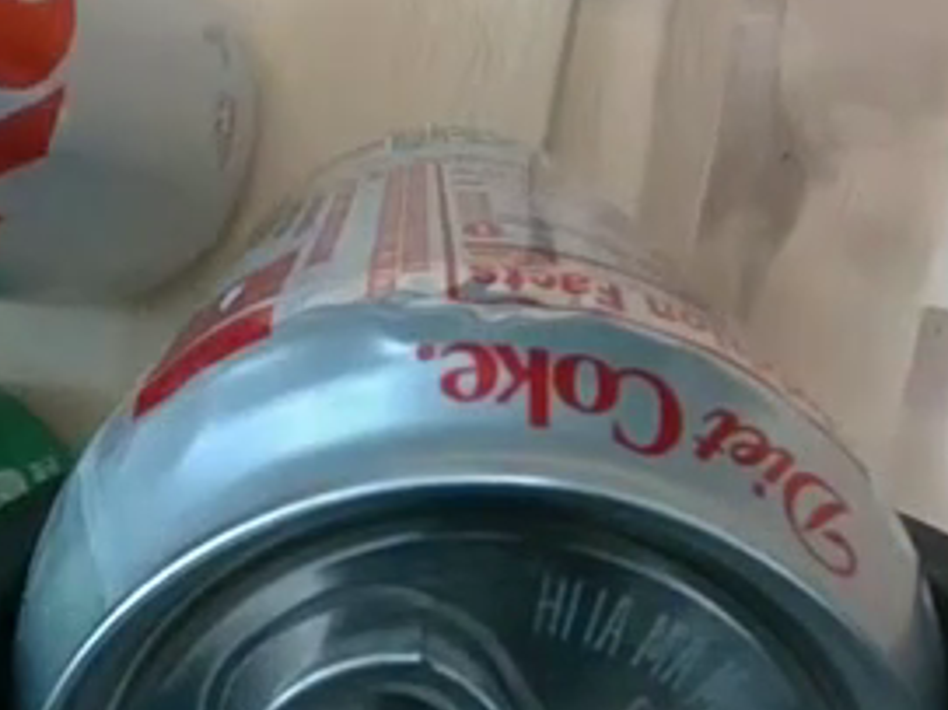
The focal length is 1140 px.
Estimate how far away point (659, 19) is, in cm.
23.1
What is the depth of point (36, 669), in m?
0.07
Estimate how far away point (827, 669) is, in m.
0.07
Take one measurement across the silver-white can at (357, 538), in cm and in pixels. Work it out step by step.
Physical size ≈ 5.7 cm
Endpoints: (47, 538), (904, 538)
Apparent size = 904 - 47 = 857 px
